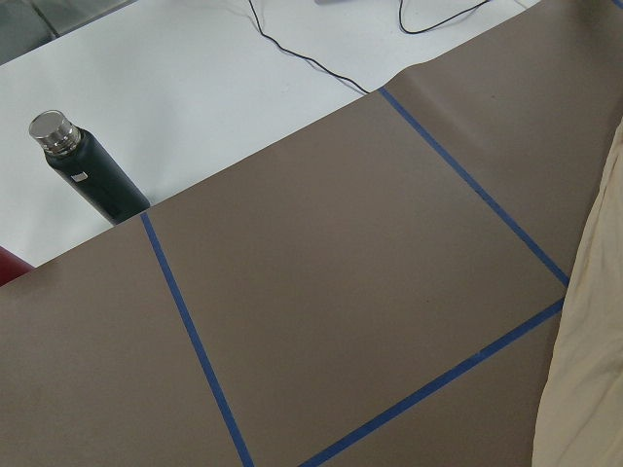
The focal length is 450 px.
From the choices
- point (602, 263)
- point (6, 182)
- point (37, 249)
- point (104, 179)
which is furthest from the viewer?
point (6, 182)

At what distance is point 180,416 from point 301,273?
21.3 centimetres

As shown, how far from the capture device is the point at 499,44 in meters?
0.704

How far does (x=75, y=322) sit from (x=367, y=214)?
401 millimetres

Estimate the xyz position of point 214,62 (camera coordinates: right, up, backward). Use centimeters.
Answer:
(-20.2, 36.0, -93.9)

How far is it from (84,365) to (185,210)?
0.235 m

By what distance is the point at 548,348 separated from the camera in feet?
1.582

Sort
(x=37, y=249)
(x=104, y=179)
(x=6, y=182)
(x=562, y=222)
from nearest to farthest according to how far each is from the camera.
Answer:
(x=562, y=222) < (x=104, y=179) < (x=37, y=249) < (x=6, y=182)

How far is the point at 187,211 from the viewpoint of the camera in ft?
2.094

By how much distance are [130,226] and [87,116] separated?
0.411 meters

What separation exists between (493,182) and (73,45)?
97.7 centimetres

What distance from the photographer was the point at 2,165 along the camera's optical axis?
884mm

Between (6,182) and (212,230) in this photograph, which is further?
(6,182)

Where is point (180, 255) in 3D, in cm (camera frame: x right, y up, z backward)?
(-17.6, -2.6, -60.6)

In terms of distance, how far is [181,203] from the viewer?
64.6 centimetres

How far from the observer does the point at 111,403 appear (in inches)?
20.58

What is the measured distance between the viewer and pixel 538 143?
608 mm

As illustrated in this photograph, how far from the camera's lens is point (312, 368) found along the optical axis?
0.509 metres

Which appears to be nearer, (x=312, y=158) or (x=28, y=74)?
(x=312, y=158)

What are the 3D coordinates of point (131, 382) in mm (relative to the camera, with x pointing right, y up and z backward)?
(-211, -172, -531)

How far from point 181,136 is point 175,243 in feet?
1.029

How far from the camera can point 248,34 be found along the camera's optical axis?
0.966 metres
